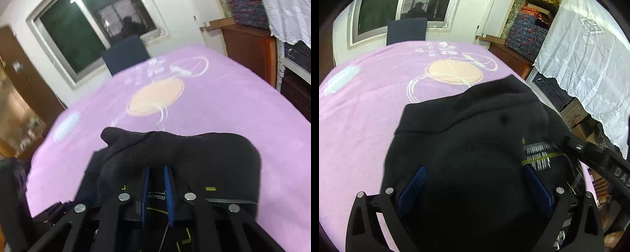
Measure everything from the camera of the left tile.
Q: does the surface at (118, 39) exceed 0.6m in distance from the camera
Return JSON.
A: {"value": true}
